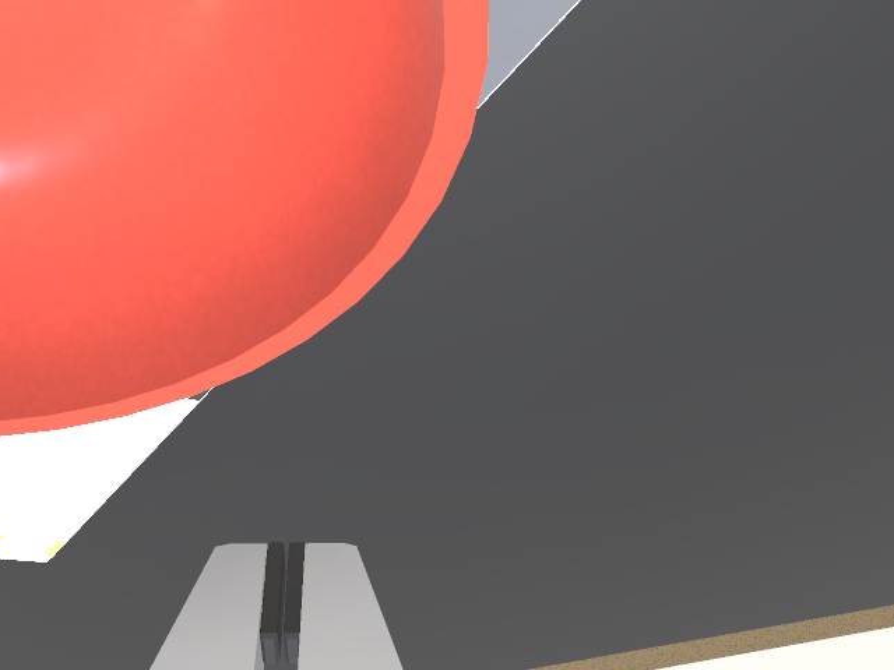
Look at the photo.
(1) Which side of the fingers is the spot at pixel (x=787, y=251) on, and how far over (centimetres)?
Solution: Right by 8.2 centimetres.
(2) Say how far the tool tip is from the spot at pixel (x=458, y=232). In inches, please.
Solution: 2.1 inches.
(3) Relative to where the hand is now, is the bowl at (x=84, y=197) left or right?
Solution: Left.
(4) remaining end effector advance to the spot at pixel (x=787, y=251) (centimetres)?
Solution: 4.9 centimetres.
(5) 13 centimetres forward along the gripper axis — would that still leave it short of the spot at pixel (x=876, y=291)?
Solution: Nope.
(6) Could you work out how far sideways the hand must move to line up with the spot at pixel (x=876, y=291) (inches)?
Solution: Right by 4.2 inches.
